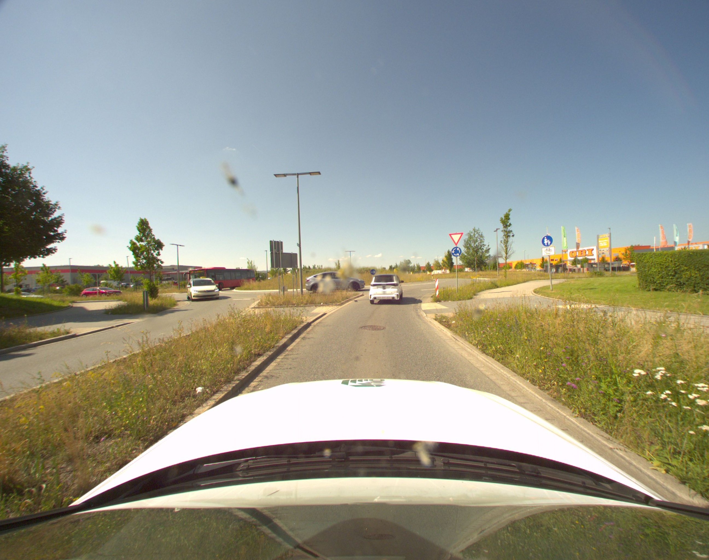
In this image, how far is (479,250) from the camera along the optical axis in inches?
2453

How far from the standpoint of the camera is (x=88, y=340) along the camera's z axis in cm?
778

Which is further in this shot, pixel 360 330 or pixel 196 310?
pixel 196 310

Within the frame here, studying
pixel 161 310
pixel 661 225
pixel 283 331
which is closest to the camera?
pixel 283 331

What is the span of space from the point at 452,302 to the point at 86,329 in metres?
14.3

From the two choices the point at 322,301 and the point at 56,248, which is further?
the point at 56,248

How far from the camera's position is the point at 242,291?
2824 cm

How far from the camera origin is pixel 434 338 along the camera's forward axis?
6.28 metres

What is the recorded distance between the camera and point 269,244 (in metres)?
14.9

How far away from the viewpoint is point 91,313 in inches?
540

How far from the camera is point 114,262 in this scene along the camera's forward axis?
2242 inches

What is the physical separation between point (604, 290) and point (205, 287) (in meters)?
24.3

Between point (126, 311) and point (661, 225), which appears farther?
point (661, 225)

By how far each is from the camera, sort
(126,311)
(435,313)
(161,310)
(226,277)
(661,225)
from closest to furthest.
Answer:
1. (435,313)
2. (126,311)
3. (161,310)
4. (226,277)
5. (661,225)

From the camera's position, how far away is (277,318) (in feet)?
20.8

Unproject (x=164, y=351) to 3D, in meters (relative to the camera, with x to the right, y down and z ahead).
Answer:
(-3.15, 1.16, 4.28)

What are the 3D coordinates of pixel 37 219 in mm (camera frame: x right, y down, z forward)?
(-16080, -2916, 13260)

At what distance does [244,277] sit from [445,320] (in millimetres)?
39052

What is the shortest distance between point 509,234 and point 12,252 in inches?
1248

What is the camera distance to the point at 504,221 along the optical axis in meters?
23.1

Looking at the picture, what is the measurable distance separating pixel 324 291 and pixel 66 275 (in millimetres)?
100737

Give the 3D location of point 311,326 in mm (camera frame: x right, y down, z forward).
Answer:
(-1428, 1435, 7985)

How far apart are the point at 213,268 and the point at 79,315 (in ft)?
72.3
